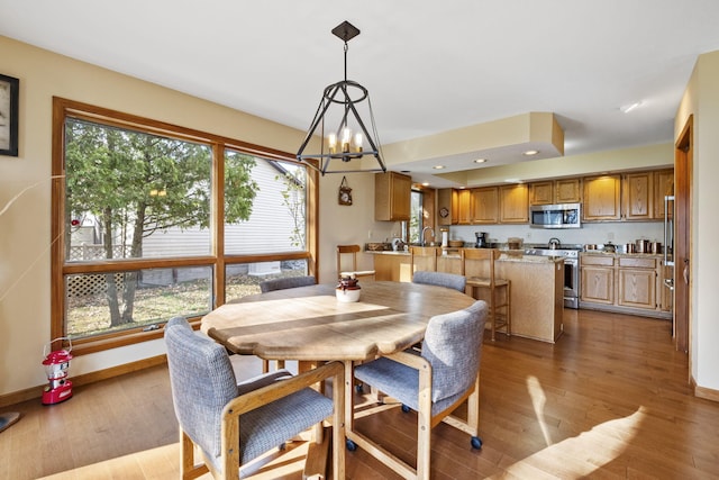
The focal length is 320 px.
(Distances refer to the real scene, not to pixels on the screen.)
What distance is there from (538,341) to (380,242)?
264 centimetres

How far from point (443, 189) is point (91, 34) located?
19.2ft

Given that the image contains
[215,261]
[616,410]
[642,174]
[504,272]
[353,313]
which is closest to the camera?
[353,313]

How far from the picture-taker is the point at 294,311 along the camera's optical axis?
1.81 m

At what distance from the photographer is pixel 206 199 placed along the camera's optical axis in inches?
129

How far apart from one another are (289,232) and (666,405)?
3.75m

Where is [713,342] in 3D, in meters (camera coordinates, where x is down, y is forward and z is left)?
(0.73, 2.29, -2.54)

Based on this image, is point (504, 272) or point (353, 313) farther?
point (504, 272)

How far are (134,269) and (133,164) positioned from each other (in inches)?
35.9

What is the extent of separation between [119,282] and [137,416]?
1.18 metres

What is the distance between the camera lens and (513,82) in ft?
8.79

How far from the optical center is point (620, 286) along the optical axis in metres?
4.70

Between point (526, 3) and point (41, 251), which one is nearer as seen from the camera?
point (526, 3)

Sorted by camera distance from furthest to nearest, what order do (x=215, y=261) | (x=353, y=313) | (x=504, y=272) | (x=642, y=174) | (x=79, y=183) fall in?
(x=642, y=174)
(x=504, y=272)
(x=215, y=261)
(x=79, y=183)
(x=353, y=313)

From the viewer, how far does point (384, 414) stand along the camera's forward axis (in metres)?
2.11

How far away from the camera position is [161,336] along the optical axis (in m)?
2.91

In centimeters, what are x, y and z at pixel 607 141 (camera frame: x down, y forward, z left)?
(-132, 425, -330)

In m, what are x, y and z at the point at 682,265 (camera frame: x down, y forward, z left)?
(0.24, 2.97, -3.01)

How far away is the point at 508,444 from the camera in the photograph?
70.9 inches

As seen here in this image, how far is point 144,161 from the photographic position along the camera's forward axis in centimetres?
286

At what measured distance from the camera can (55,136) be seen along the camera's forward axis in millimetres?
2350

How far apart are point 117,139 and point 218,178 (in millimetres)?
855

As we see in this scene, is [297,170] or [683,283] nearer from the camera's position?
[683,283]
